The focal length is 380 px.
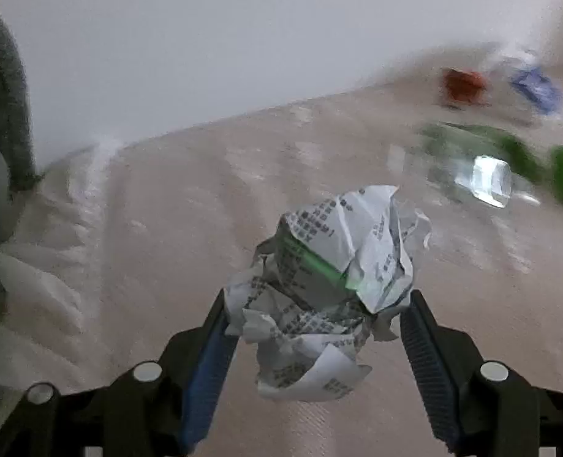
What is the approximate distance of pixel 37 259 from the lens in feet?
0.90

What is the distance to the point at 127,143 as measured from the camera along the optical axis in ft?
1.09

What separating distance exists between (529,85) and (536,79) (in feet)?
0.06

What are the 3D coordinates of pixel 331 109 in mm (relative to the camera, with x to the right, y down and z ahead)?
(48, -116, 355)

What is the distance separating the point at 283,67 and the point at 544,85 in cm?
27.4

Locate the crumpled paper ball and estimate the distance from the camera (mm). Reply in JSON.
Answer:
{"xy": [336, 284], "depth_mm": 99}

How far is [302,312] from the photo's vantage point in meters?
0.11

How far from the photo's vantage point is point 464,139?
0.915 ft

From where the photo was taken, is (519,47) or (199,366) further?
(519,47)

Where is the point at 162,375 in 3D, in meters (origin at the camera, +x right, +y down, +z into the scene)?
(-0.027, 0.033, 0.077)

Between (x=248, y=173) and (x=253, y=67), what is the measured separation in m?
0.09

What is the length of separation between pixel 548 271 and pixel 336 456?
20.6 centimetres

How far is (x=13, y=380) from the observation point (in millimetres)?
204

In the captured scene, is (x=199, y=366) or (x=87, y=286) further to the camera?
(x=87, y=286)

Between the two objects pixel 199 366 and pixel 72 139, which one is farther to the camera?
pixel 72 139

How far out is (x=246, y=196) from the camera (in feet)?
0.99

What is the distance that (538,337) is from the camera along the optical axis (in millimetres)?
210

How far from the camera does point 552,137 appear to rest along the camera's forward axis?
1.039 ft
